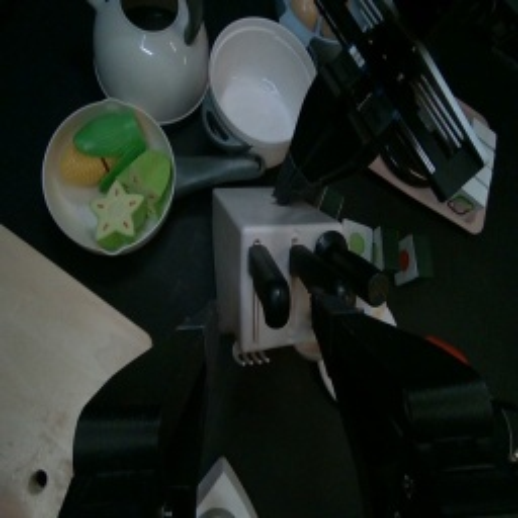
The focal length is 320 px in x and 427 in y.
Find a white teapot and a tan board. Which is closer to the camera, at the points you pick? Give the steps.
White teapot: at (150, 41), depth ≈ 28.7 cm
Tan board: at (45, 375), depth ≈ 17.1 cm
Comparison: 17.1 < 28.7
Answer: tan board
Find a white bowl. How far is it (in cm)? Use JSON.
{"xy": [264, 81], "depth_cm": 36.4}
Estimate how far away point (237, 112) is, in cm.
35.1
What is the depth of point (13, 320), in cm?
17.3
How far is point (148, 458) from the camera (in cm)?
7.1
